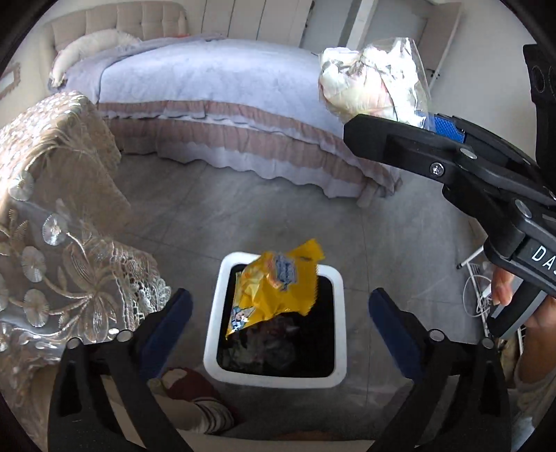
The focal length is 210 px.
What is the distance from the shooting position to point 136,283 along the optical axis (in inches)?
7.85

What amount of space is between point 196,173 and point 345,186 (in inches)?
24.77

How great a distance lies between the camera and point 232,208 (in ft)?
2.557

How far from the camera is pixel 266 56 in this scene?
0.646 m

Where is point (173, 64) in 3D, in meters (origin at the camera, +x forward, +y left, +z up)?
(0.525, 0.382, 0.613)

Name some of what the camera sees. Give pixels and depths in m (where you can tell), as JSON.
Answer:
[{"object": "white-rimmed bin", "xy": [339, 303], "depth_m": 0.331}, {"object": "yellow snack wrapper", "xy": [275, 289]}]

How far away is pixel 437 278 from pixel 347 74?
1047 mm

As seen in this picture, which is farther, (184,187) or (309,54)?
(309,54)

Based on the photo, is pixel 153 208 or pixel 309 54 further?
pixel 309 54

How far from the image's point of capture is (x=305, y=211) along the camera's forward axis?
0.844 metres

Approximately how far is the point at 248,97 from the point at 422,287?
0.996 meters

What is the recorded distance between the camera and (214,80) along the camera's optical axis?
0.574 m

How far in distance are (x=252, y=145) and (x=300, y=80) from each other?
0.315 m

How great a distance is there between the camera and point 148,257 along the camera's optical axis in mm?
244

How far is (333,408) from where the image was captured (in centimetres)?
44.1

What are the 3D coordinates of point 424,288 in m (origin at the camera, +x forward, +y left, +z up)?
(0.734, -0.614, -0.234)

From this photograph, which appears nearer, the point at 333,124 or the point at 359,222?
the point at 333,124

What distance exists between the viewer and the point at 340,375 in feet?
0.832
